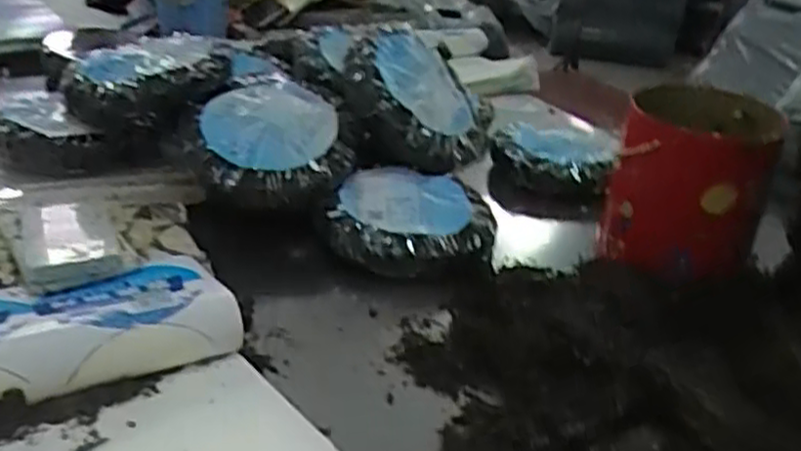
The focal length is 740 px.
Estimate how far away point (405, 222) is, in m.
0.827
